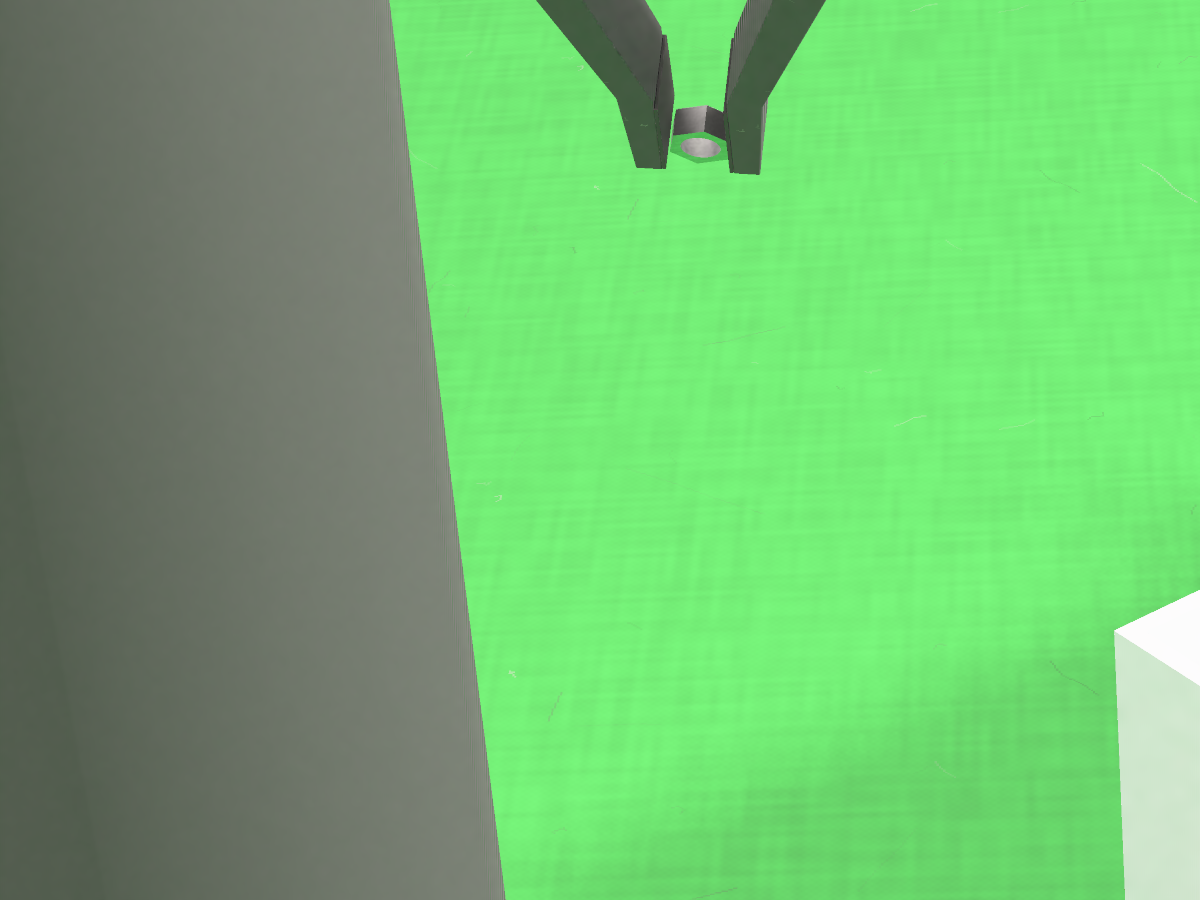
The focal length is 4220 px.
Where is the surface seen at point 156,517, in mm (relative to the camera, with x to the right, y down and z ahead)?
(-37, 6, 355)

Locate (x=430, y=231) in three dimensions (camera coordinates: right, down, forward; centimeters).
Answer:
(-5.7, -7.4, 142.3)

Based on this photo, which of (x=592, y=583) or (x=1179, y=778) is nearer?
(x=1179, y=778)

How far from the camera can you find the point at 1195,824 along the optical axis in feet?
3.149

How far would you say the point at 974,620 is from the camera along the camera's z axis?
46.72 inches

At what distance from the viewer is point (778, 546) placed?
1230 millimetres

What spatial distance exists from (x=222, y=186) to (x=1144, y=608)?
86.1 cm

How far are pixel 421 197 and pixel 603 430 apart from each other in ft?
0.589

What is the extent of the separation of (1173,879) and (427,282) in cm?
48.2

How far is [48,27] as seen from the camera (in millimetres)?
332

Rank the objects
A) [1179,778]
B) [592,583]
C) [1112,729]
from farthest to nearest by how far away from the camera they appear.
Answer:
[592,583]
[1112,729]
[1179,778]

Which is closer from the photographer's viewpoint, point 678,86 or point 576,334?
point 576,334

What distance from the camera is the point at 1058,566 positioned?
1.206m

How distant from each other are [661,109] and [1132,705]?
18.3 centimetres

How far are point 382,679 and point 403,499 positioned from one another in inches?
0.64

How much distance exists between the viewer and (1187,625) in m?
0.965

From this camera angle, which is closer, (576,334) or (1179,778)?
(1179,778)

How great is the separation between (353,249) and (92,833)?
0.056m

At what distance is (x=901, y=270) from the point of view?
53.83 inches

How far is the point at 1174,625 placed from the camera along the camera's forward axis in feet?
3.158

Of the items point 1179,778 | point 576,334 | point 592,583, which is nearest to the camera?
point 1179,778

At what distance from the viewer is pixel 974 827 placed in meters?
1.102

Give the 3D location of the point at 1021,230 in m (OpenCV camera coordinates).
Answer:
(0.138, -0.072, 1.383)
